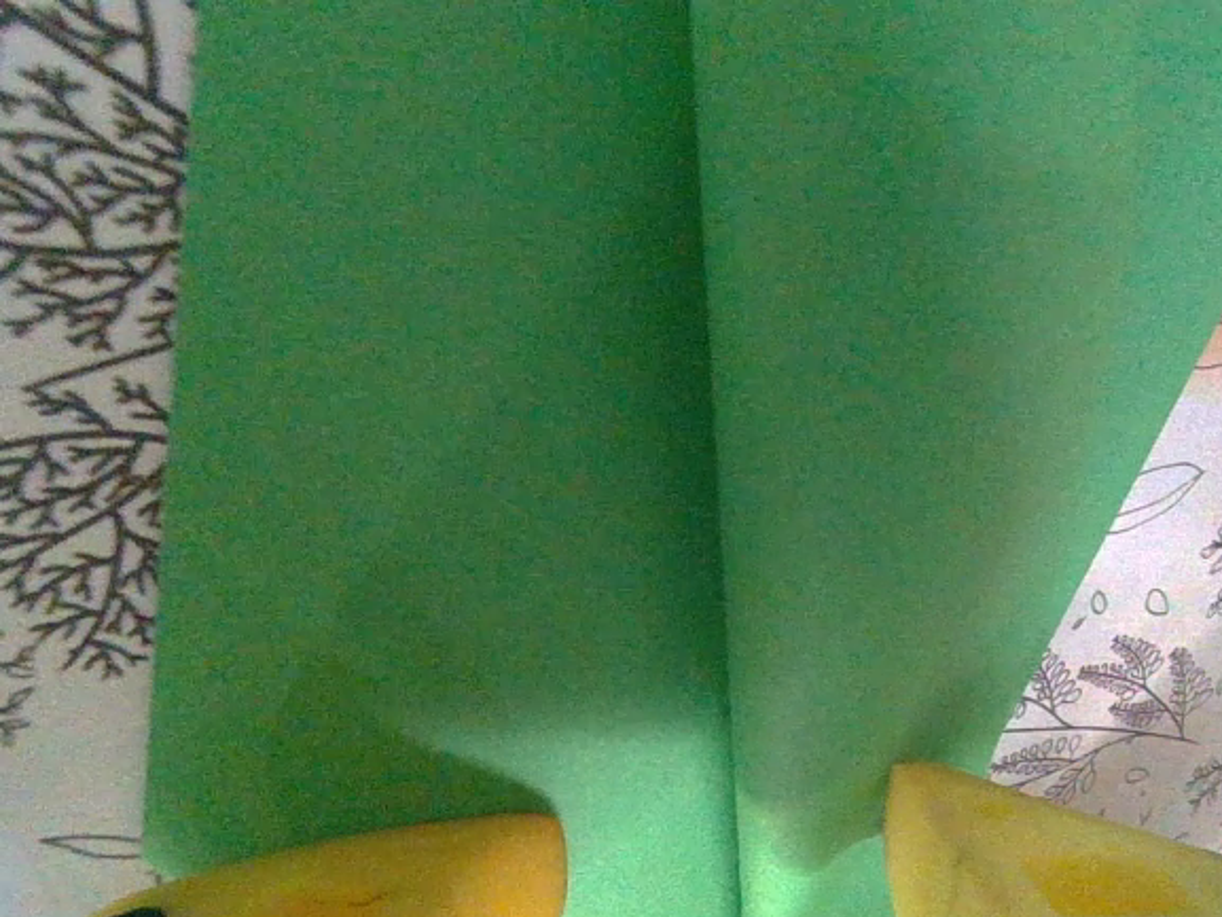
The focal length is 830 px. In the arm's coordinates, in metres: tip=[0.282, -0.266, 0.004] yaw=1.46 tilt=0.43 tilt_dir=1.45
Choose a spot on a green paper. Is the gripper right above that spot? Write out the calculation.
Green paper: at (450, 604)
Where the gripper would land: (700, 811)
Offset right in the picture ≈ -0.023 m
Offset up in the picture ≈ 0.033 m
Picture right, in the arm's axes = (cos(yaw), sin(yaw)) = (cos(1.46), sin(1.46)) = (0.111, 0.994)
Picture up, in the arm's axes = (-sin(yaw), cos(yaw)) = (-0.994, 0.111)
Move = offset right * picture right + offset up * picture up = -0.023 * (0.111, 0.994) + 0.033 * (-0.994, 0.111) = (-0.035, -0.019) m
Goal = tip + move = (0.282, -0.266) + (-0.035, -0.019) = (0.247, -0.285) m
Distance to move = sqrt((-0.035)^2 + (-0.019)^2) = 0.040 m
Lined up (within 0.02 m)? 0.040 >= 0.02, so no
